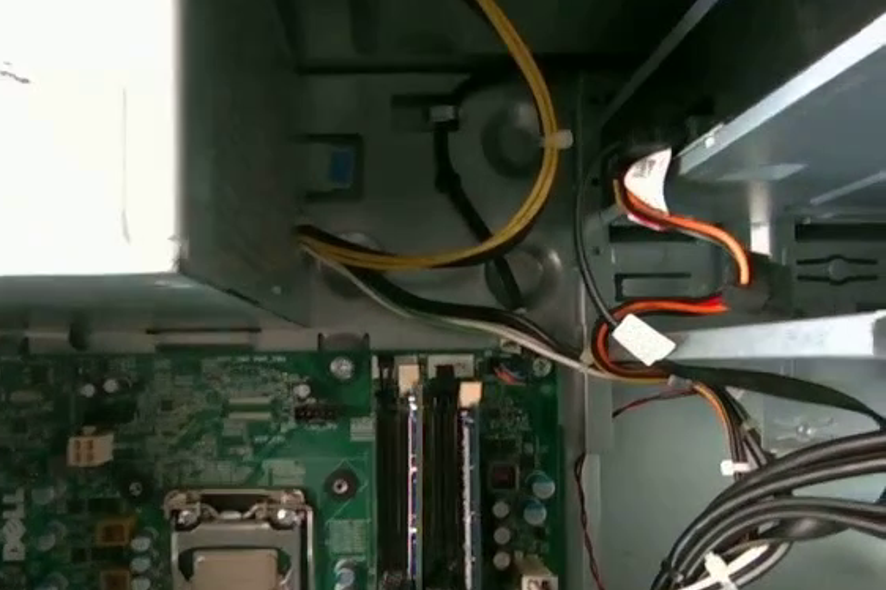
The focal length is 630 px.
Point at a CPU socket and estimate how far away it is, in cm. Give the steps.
Location: (237, 589)
Opposite edges: (172, 581), (312, 572)
Apparent span = sqrt((312 - 172)^2 + (581 - 572)^2) = 140 px
Real span: about 5.0 cm
Distance = focal length * real span / apparent span = 630 * 5.0 / 140 = 22.5 cm
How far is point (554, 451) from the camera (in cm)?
22.9
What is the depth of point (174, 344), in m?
0.234
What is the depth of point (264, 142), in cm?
15.5
